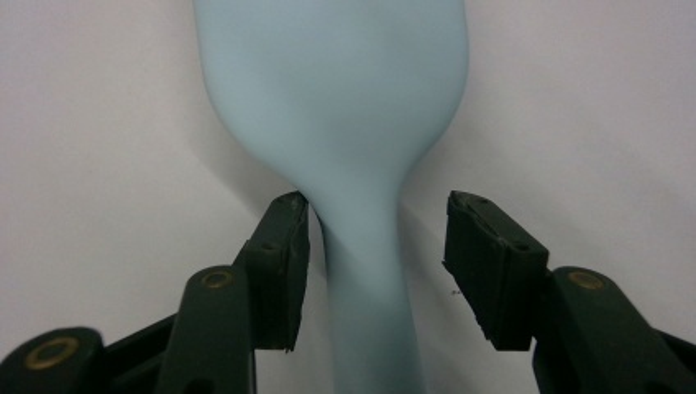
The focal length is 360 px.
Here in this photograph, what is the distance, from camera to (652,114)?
128 mm

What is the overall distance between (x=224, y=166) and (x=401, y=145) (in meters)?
0.069

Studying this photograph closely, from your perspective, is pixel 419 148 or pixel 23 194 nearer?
pixel 419 148

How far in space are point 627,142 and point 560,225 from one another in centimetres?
4.0

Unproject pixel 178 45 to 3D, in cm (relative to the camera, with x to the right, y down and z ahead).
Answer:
(-6.1, -5.4, 12.7)

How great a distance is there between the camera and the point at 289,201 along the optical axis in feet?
0.275

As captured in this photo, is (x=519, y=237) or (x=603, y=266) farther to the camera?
(x=603, y=266)

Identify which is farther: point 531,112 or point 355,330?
point 531,112

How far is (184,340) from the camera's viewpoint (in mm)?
50

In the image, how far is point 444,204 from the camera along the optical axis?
0.408 feet

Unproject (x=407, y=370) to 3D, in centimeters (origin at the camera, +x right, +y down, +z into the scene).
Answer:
(1.4, 3.9, 7.9)

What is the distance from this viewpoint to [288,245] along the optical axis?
0.067 metres

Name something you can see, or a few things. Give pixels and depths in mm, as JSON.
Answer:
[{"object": "handle", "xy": [366, 271], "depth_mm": 79}]

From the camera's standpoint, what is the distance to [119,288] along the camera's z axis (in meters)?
0.120

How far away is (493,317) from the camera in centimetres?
7.2

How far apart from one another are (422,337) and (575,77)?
4.26 inches

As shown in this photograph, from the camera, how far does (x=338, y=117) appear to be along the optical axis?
0.246 ft

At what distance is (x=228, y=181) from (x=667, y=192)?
0.155 m
